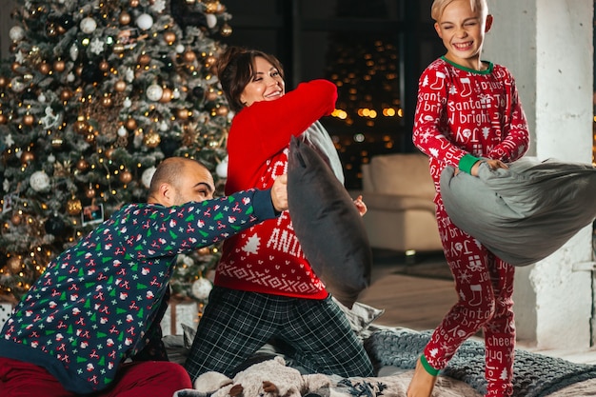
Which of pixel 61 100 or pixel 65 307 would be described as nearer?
pixel 65 307

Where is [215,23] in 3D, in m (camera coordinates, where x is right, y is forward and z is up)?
(-0.45, 4.95, 0.96)

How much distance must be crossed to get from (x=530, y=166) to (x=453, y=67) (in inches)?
16.2

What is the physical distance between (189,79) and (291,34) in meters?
4.56

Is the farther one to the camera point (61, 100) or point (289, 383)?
point (61, 100)

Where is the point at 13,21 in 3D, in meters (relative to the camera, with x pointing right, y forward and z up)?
(-2.04, 6.48, 1.27)

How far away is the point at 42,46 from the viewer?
4.79 m

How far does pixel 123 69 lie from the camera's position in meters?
4.62

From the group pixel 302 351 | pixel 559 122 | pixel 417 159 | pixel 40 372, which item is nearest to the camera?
pixel 40 372

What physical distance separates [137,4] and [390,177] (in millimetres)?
3907

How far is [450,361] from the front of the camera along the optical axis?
3.39 m

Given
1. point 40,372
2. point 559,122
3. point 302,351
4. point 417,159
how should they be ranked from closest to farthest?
point 40,372 < point 302,351 < point 559,122 < point 417,159

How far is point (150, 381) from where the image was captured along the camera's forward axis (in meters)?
2.70

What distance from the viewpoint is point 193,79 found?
486 centimetres

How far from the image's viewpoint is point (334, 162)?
3.00 m

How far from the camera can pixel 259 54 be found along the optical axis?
3.10m

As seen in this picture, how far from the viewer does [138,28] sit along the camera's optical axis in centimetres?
473

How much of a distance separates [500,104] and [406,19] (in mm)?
7315

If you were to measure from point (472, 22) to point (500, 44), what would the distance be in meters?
1.69

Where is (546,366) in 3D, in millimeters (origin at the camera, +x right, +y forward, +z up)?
(919, 3328, -619)

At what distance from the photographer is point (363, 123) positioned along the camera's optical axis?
9.69 m

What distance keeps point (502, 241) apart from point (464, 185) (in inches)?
7.9
